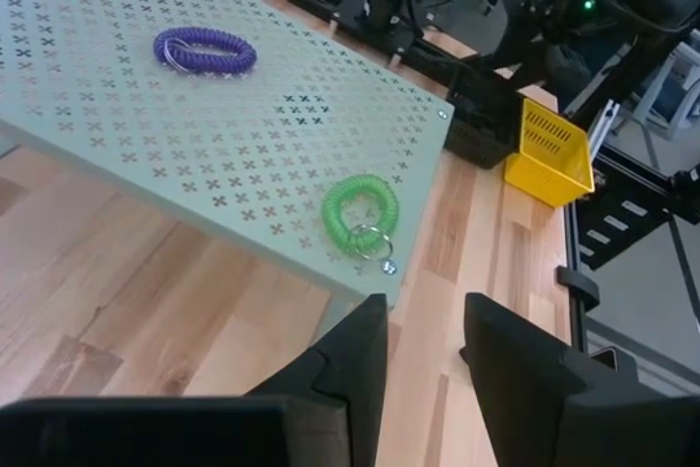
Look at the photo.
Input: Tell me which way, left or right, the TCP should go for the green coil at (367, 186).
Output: left
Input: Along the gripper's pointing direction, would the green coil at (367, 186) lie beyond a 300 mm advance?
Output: no
